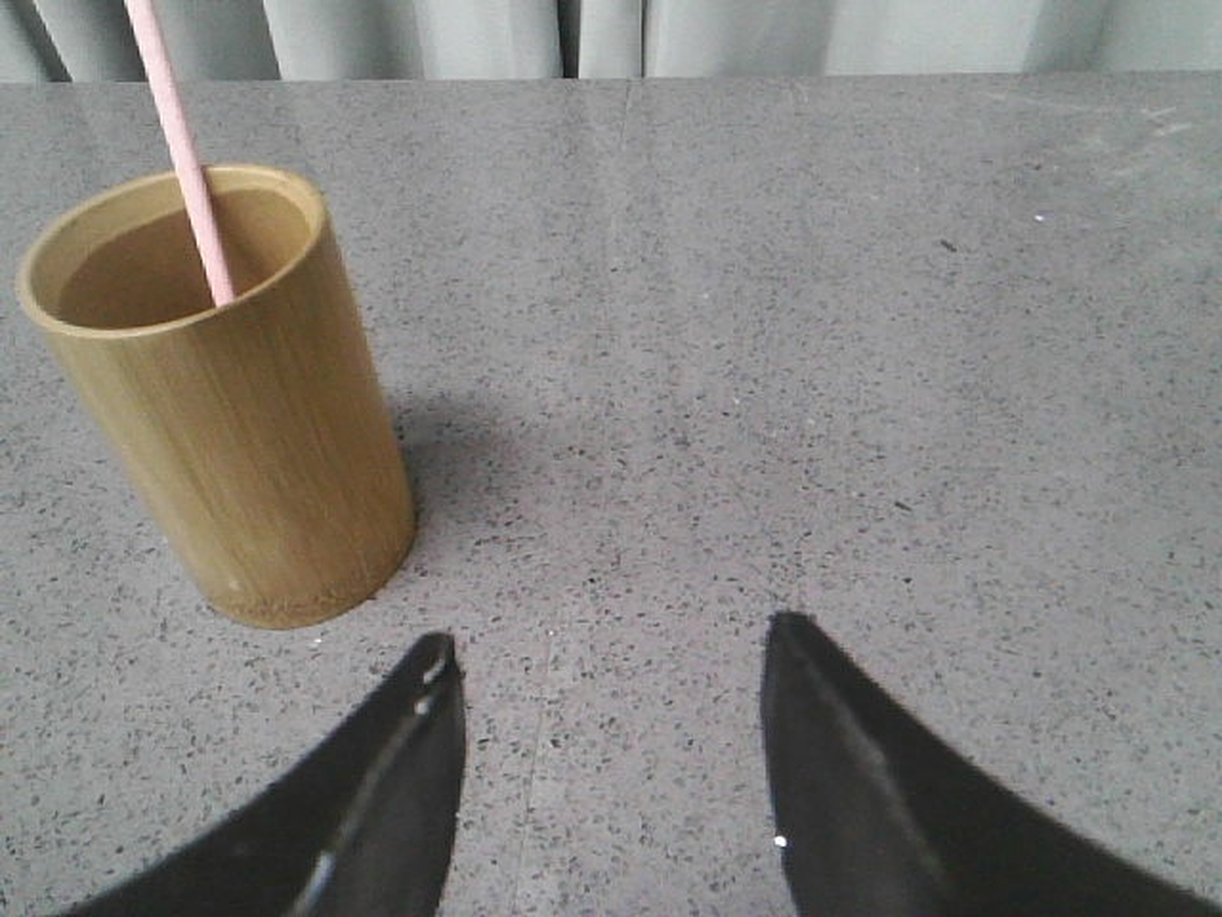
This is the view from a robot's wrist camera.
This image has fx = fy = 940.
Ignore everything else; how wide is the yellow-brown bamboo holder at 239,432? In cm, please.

7.6

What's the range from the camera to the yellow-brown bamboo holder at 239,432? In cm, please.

25.2

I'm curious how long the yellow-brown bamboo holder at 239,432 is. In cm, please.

14.7

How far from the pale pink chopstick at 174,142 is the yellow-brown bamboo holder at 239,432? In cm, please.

8.6

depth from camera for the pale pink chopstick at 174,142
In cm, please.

26.7

